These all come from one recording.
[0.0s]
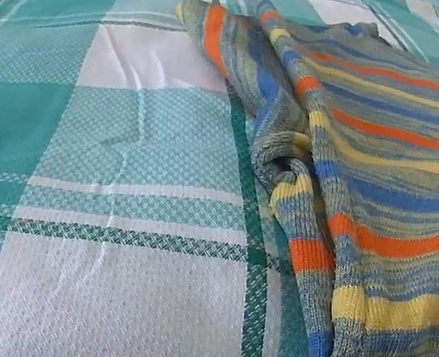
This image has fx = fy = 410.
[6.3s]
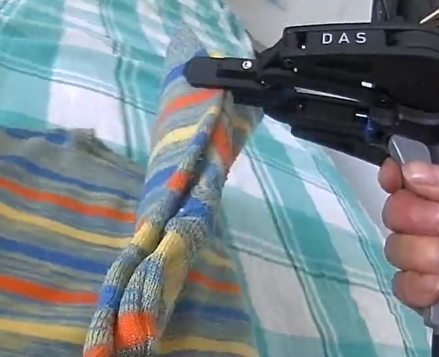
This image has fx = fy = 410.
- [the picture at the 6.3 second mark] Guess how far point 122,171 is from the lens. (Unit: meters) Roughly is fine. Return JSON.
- {"answer_m": 0.33}
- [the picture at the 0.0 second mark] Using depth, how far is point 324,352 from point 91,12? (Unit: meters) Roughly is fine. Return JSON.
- {"answer_m": 0.26}
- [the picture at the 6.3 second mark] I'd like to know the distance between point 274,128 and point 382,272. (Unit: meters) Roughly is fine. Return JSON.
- {"answer_m": 0.28}
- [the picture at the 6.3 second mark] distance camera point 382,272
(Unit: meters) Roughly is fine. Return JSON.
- {"answer_m": 0.54}
